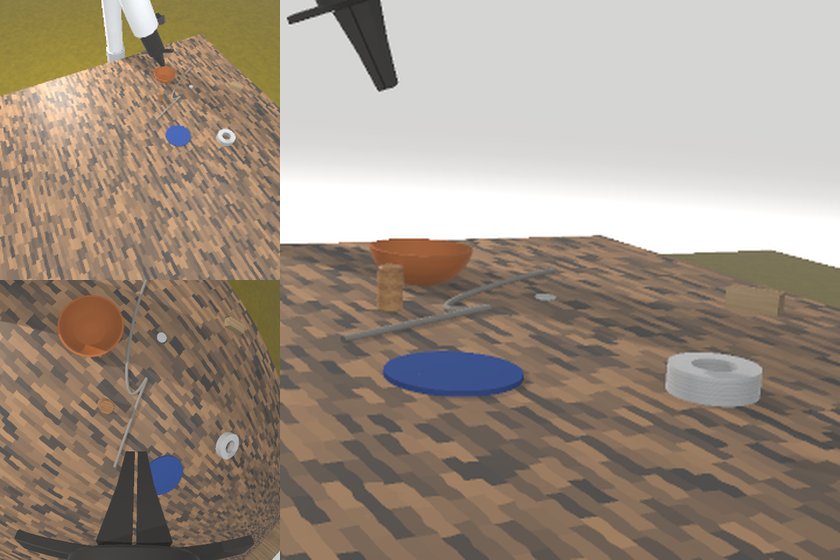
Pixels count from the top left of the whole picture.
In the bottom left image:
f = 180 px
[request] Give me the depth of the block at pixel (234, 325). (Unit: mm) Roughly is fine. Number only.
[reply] 324
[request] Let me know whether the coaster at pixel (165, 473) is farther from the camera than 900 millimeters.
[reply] No.
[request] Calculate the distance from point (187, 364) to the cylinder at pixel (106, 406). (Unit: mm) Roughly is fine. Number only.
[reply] 177
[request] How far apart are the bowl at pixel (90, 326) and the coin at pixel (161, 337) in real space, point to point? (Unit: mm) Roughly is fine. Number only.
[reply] 123
